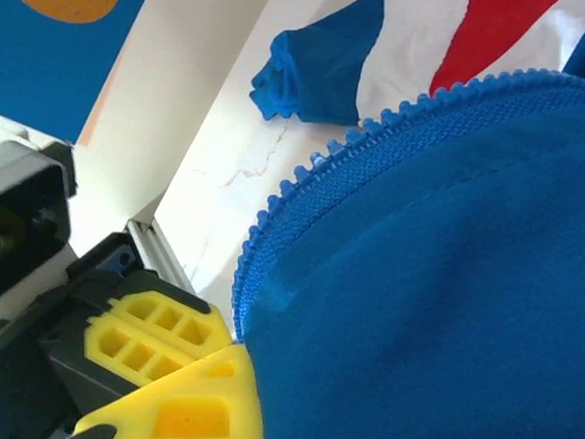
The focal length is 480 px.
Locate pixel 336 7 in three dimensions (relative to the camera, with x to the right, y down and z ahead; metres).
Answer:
(0.047, -0.225, 0.507)

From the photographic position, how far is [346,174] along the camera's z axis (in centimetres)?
8.6

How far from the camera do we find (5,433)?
16.8 centimetres

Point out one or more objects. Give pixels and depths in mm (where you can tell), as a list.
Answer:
- zipper teeth (285, 200)
- sleeve (330, 71): 429 mm

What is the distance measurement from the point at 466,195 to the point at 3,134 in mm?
170

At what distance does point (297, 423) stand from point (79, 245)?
29.68 inches

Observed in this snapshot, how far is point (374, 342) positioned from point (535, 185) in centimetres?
3.3

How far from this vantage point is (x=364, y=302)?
0.07m

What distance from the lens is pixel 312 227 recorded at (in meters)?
0.09

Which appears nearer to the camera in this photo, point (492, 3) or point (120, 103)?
point (492, 3)

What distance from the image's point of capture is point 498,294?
0.210 ft

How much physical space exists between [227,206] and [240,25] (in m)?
0.33

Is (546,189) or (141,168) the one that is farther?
(141,168)

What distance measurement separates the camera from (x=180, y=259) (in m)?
0.59

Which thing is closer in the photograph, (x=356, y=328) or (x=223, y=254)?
(x=356, y=328)

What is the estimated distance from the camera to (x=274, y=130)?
521 millimetres

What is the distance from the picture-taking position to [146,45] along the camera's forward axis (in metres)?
0.66

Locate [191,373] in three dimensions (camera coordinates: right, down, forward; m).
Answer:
(-0.016, 0.025, 0.078)
